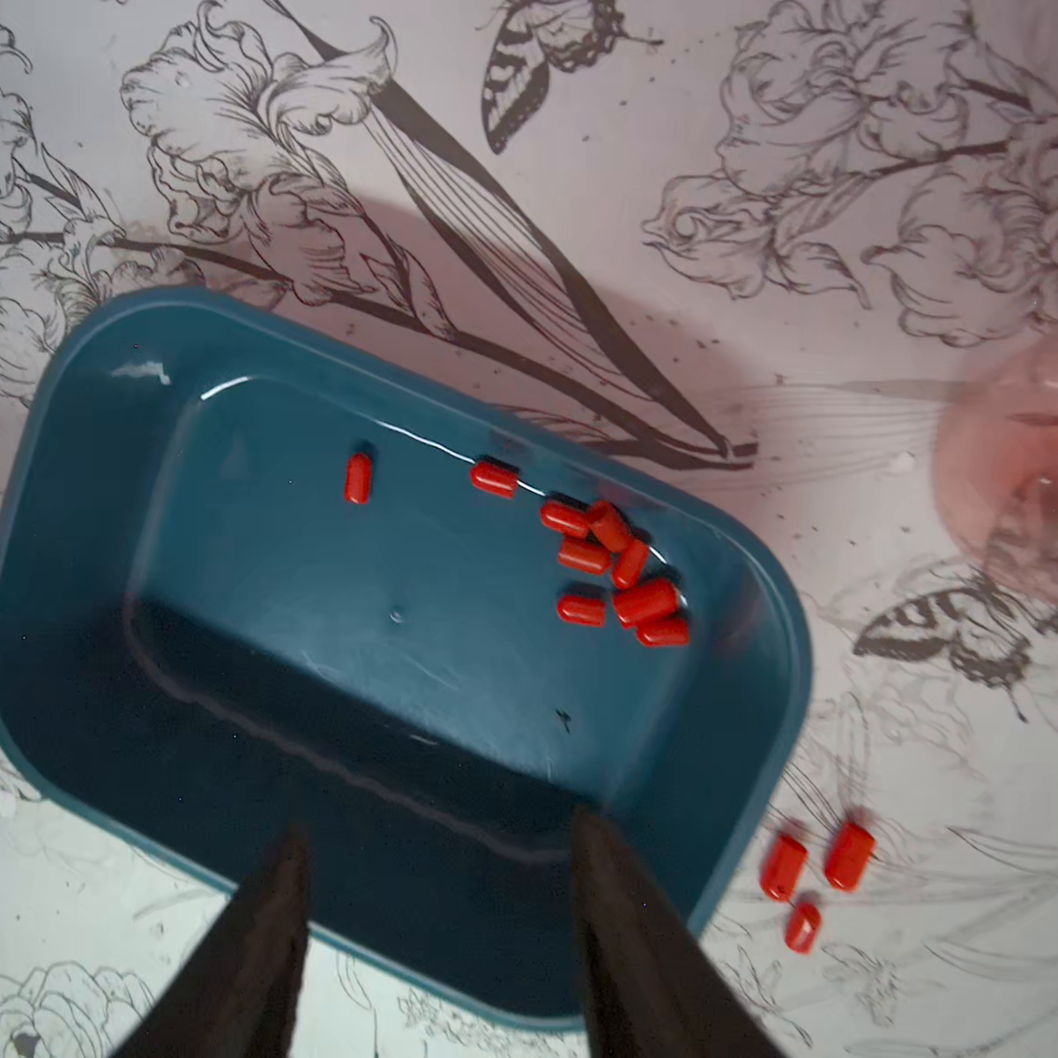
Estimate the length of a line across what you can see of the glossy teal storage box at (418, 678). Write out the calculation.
Actual size ≈ 24.5 cm
Edges: (7, 491), (752, 831)
Apparent size = √((752 − 7)² + (831 − 491)²) = 819 px
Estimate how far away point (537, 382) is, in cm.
23.0
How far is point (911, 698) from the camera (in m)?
0.226
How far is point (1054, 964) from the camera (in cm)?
23.1
